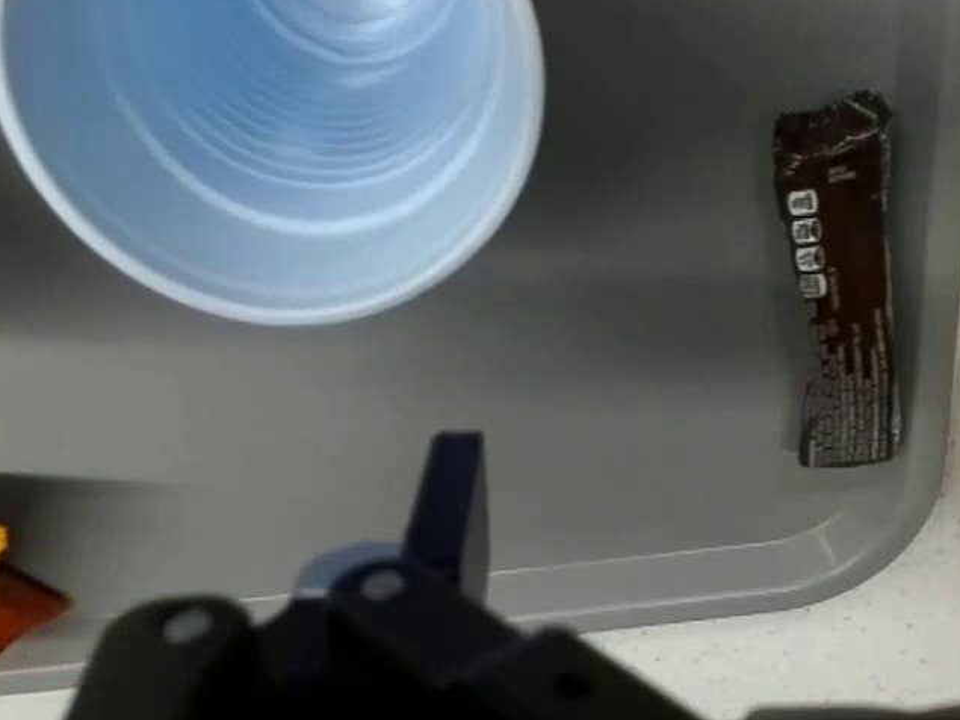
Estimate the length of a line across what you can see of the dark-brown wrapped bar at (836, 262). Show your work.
Physical span: about 11.8 cm
Opposite edges: (831, 101), (843, 467)
Span in pixels = sqrt((843 - 831)^2 + (467 - 101)^2) = 366 px
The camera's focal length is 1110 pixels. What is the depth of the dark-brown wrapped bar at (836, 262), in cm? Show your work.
Depth = focal length * physical span / span in pixels = 1110 * 11.8 / 366 = 35.8 cm
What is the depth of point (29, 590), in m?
0.380
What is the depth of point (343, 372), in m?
0.360
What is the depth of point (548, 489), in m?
0.388
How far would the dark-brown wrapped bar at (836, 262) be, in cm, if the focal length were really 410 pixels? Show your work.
Depth = focal length * physical span / span in pixels = 410 * 11.8 / 366 = 13.2 cm
